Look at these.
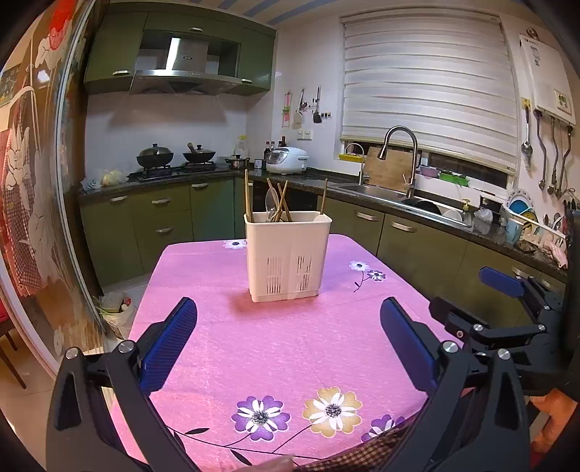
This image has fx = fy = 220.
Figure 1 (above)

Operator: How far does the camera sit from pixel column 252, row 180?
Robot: roughly 1.626 meters
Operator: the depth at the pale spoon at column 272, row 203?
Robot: roughly 0.382 meters
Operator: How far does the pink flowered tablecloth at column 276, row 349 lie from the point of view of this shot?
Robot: roughly 0.306 meters
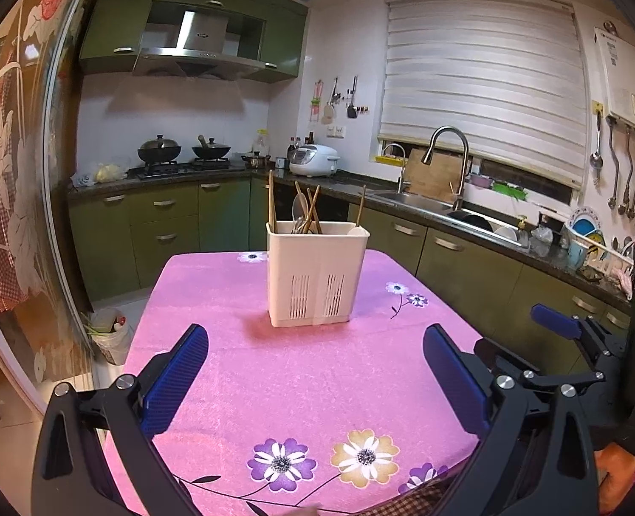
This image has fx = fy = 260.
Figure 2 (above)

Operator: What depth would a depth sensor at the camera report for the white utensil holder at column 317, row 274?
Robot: roughly 0.377 meters
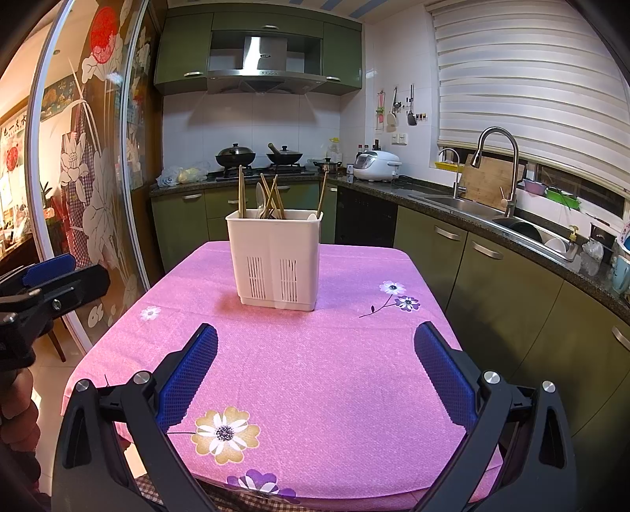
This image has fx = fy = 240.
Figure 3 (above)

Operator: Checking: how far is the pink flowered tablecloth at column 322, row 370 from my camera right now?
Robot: roughly 0.290 meters
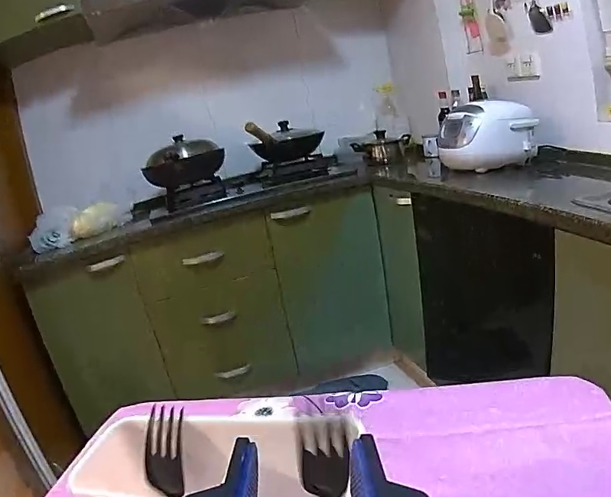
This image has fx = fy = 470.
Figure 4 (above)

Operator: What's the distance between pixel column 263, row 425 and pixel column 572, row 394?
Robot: roughly 0.362 meters
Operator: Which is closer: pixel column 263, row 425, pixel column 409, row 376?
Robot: pixel column 263, row 425
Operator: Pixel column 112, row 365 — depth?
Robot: roughly 1.552 meters
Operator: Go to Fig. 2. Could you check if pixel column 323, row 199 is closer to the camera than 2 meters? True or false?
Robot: true
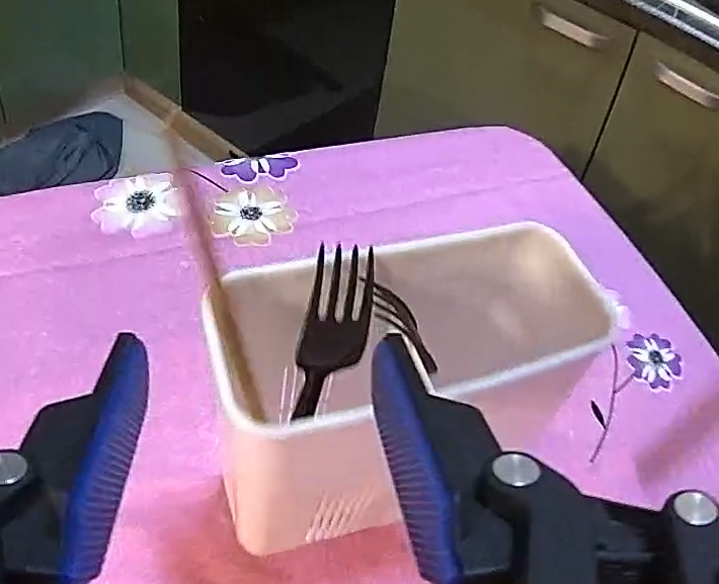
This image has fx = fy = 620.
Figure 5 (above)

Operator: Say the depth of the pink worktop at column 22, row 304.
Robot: roughly 0.370 meters
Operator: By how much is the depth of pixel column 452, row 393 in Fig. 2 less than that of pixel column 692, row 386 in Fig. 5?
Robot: 0.326 meters
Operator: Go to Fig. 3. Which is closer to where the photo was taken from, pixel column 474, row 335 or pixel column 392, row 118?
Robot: pixel column 474, row 335
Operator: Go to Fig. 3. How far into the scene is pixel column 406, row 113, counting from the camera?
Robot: roughly 1.511 meters
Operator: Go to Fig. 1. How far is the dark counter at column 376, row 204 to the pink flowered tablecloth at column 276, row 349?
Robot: roughly 0.855 meters
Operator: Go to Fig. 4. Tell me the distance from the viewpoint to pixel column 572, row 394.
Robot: roughly 0.416 meters
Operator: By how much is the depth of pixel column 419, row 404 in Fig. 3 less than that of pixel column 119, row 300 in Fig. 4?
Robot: 1.281 meters
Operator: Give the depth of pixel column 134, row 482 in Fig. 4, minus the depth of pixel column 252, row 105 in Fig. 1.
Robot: -1.907 meters
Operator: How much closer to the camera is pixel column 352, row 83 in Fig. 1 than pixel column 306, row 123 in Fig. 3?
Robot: 0.645 meters
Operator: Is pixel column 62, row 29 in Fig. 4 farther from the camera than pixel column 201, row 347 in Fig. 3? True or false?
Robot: true
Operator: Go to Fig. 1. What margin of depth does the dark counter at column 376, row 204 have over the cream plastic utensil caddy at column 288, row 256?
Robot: roughly 0.594 meters
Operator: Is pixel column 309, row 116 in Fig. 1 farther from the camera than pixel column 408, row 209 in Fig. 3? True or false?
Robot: true
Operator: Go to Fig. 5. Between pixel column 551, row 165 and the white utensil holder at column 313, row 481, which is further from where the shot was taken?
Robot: pixel column 551, row 165
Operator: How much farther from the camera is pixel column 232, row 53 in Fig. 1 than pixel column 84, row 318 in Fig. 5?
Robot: 1.185 meters
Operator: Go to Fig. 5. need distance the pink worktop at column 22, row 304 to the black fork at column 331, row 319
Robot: roughly 0.254 meters
